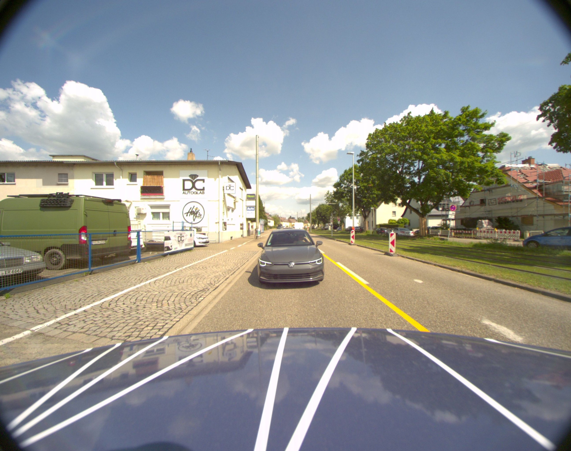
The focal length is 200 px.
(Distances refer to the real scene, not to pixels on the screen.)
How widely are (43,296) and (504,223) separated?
39.3 metres

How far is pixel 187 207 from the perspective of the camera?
1787cm

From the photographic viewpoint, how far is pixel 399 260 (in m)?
9.82

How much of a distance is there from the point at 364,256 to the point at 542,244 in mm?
11346

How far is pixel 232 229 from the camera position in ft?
69.8

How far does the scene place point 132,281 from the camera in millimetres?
5859

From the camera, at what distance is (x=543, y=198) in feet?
73.9

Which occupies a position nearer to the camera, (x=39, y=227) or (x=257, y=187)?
(x=39, y=227)

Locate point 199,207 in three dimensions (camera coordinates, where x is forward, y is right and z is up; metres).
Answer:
(17.85, -7.77, 1.81)

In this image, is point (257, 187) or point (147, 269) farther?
point (257, 187)

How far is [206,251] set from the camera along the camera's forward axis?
13068 mm

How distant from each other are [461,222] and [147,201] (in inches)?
1756

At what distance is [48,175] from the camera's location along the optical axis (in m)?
19.6

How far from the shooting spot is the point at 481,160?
803 inches

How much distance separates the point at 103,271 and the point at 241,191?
20.1 metres

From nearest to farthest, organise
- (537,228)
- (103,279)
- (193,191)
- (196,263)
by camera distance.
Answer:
(103,279), (196,263), (193,191), (537,228)

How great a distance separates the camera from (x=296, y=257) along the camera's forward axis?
5.31 meters

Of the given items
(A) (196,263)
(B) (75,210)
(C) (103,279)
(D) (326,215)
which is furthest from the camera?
(D) (326,215)

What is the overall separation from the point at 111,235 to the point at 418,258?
1332 centimetres

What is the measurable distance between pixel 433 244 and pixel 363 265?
13.6 m

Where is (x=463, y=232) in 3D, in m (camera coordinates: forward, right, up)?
(26.12, 23.07, -0.67)

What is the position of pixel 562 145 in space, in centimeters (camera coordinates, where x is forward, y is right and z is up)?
(1020, 1402, 420)

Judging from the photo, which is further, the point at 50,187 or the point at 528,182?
the point at 528,182
